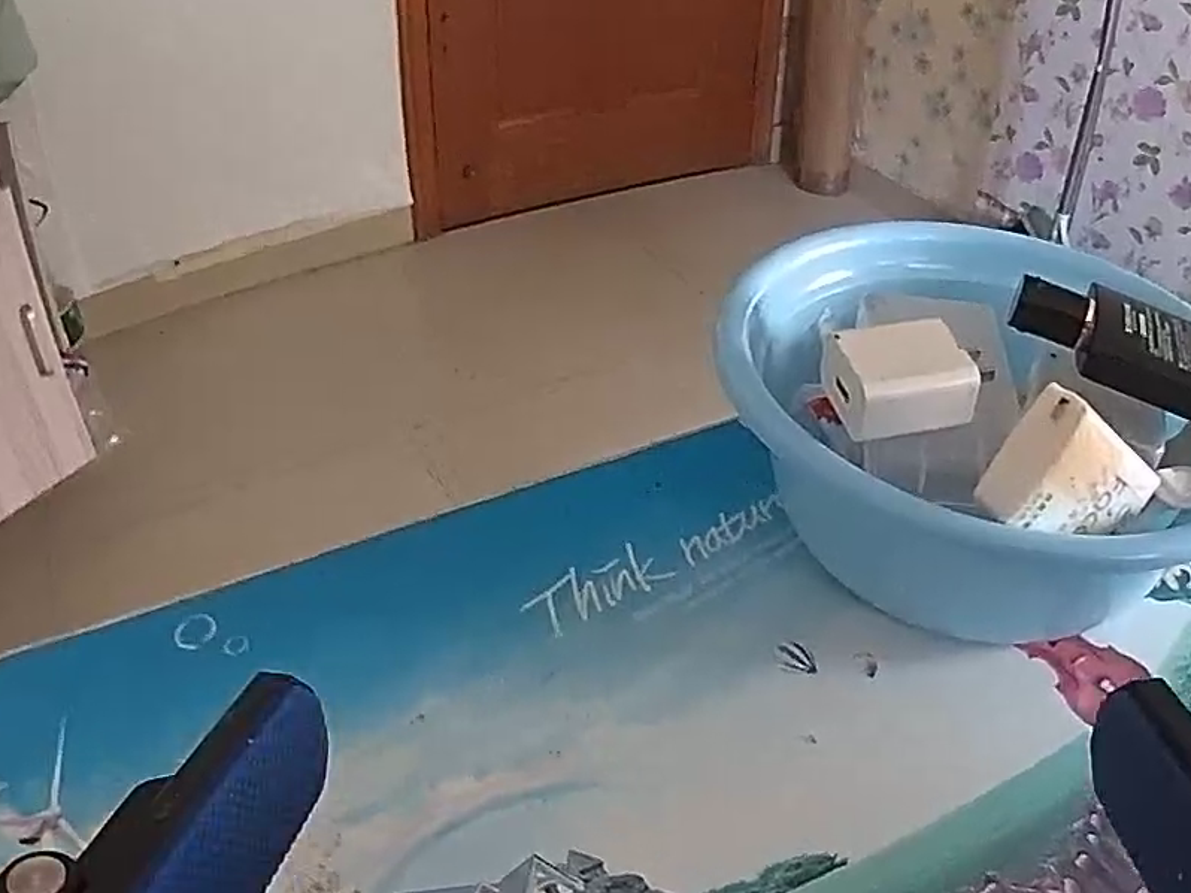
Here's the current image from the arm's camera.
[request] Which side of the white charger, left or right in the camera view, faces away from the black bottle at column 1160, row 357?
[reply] left
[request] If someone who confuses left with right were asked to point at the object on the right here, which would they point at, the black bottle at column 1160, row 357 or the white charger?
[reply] the white charger
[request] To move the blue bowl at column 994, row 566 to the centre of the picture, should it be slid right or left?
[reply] left
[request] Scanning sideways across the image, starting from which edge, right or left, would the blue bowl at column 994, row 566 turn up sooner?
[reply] right
